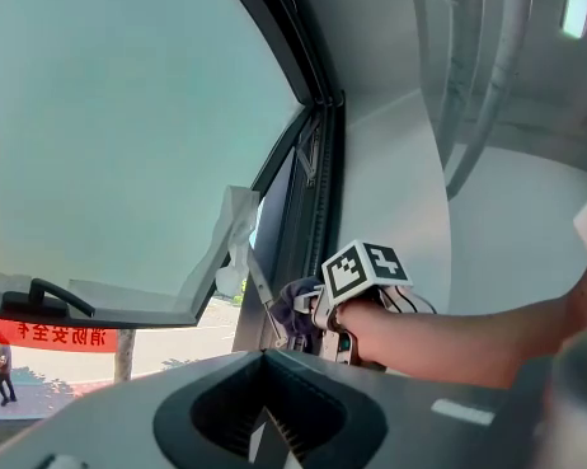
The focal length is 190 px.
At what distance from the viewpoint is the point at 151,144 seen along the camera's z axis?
0.926 ft

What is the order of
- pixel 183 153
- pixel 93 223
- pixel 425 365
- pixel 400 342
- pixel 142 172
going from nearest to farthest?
1. pixel 425 365
2. pixel 400 342
3. pixel 93 223
4. pixel 142 172
5. pixel 183 153

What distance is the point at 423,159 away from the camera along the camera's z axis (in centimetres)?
45.5

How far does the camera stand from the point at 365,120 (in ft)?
1.845

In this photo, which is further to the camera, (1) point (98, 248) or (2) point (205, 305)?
(2) point (205, 305)

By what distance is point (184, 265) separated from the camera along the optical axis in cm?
42.0

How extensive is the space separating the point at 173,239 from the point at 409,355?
459 millimetres

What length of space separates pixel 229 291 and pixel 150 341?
150.54 inches

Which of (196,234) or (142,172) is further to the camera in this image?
(196,234)

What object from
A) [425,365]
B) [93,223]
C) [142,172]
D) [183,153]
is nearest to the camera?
[425,365]

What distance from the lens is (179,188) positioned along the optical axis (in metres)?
0.359

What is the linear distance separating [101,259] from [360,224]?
556 millimetres

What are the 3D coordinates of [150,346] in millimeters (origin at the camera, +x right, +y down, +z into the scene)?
(-2649, 2060, 2611)

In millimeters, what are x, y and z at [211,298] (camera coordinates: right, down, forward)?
(-228, 176, 483)

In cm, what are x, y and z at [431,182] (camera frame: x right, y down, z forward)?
(33.8, -13.3, 42.9)

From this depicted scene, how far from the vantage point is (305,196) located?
496 millimetres

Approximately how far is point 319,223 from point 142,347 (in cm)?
427.2

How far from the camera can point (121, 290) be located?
0.292m

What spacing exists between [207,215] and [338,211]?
323 mm

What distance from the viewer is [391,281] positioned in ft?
0.644

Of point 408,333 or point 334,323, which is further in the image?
point 334,323

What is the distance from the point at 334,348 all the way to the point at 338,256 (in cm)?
12.4

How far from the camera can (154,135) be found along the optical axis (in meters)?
0.280
